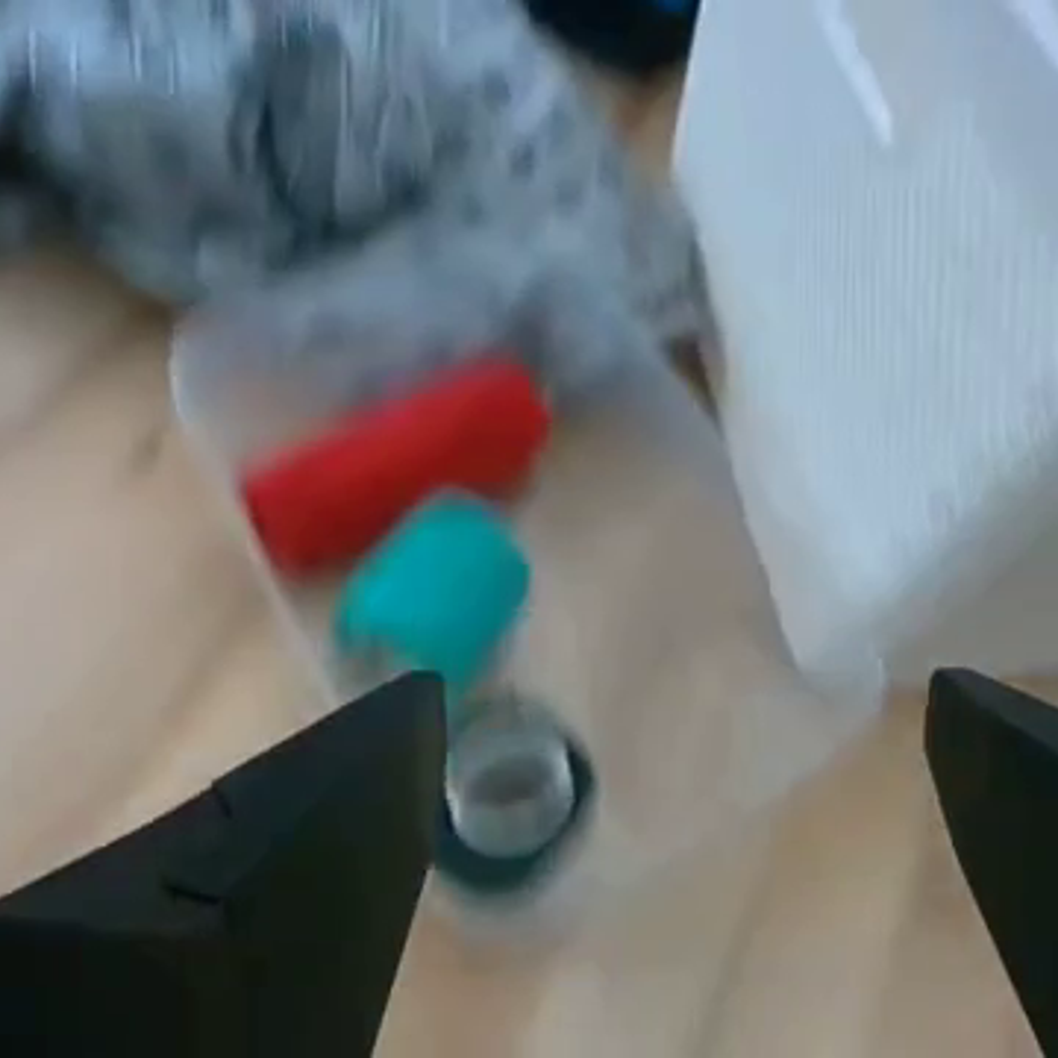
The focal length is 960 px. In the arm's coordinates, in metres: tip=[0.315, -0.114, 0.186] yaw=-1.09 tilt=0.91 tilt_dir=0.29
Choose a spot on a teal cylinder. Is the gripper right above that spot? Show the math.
Teal cylinder: pixel (436, 577)
Where the gripper would land: (477, 947)
Offset right in the image ≈ -0.025 m
Offset up in the image ≈ 0.097 m
Image right, in the arm's axes = (cos(yaw), sin(yaw)) = (cos(-1.09), sin(-1.09)) = (0.462, -0.887)
Image up, in the arm's axes = (-sin(yaw), cos(yaw)) = (0.887, 0.462)
Move = offset right * image right + offset up * image up = -0.025 * (0.462, -0.887) + 0.097 * (0.887, 0.462) = (0.074, 0.067) m
Target = tip + move = (0.315, -0.114) + (0.074, 0.067) = (0.389, -0.047) m
Distance to move = sqrt(0.074^2 + 0.067^2) = 0.100 m
Lined up (within 0.02 m)? 0.100 >= 0.02, so no
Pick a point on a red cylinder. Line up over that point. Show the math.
Red cylinder: pixel (395, 465)
Where the gripper would land: (477, 947)
Offset right in the image ≈ -0.042 m
Offset up in the image ≈ 0.144 m
Image right, in the arm's axes = (cos(yaw), sin(yaw)) = (cos(-1.09), sin(-1.09)) = (0.462, -0.887)
Image up, in the arm's axes = (-sin(yaw), cos(yaw)) = (0.887, 0.462)
Move = offset right * image right + offset up * image up = -0.042 * (0.462, -0.887) + 0.144 * (0.887, 0.462) = (0.108, 0.104) m
Target = tip + move = (0.315, -0.114) + (0.108, 0.104) = (0.423, -0.010) m
Distance to move = sqrt(0.108^2 + 0.104^2) = 0.150 m
Lined up before moving (within 0.02 m)? 0.150 >= 0.02, so no
